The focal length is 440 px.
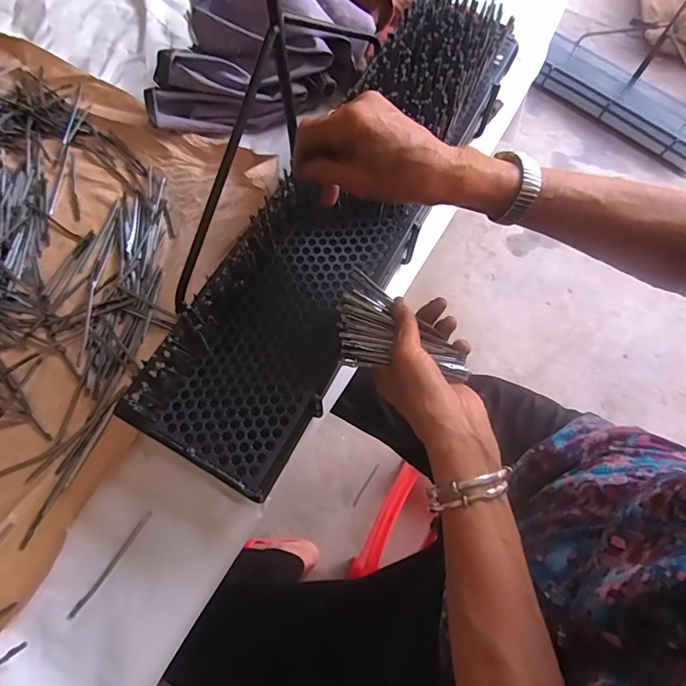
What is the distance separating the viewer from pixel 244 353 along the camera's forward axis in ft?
1.325

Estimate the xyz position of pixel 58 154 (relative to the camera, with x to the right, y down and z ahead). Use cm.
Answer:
(-37.4, -24.8, 56.9)

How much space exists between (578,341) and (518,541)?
3.197ft

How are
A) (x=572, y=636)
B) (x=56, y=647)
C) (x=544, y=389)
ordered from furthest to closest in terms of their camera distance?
(x=544, y=389), (x=56, y=647), (x=572, y=636)

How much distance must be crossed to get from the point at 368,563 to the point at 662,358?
0.890m

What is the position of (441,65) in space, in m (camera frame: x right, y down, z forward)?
(0.105, -0.294, 0.462)

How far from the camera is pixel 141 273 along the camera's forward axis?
19.96 inches

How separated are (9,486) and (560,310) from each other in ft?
3.830

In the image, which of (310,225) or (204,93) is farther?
(204,93)

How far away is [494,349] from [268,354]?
2.829 ft

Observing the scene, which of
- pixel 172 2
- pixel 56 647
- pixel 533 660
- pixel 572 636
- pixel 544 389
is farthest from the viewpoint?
pixel 544 389

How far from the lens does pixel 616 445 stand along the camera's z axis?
0.445 meters

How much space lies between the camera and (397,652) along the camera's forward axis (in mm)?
456

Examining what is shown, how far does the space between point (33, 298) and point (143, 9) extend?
491 mm

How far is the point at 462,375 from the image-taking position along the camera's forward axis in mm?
368

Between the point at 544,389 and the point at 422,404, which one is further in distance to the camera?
the point at 544,389

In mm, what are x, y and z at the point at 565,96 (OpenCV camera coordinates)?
(695, -769, 1367)

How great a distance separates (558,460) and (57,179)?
2.233ft

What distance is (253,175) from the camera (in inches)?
18.48

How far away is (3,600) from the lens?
38.4 centimetres

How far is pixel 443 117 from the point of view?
442mm

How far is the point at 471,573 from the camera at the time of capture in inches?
11.49
